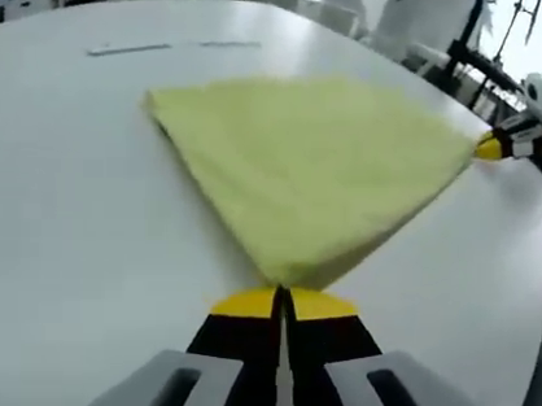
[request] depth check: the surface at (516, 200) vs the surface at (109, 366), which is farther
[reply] The surface at (516, 200).
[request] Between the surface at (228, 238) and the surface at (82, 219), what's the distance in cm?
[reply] 9.0 cm.
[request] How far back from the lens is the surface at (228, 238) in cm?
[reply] 15.4 cm.
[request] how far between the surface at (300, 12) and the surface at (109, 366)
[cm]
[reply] 312.8 cm.
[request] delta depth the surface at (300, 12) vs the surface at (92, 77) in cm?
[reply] 215.4 cm.
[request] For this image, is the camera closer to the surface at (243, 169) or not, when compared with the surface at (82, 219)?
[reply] No.
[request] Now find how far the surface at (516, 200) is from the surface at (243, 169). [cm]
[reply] 37.1 cm.
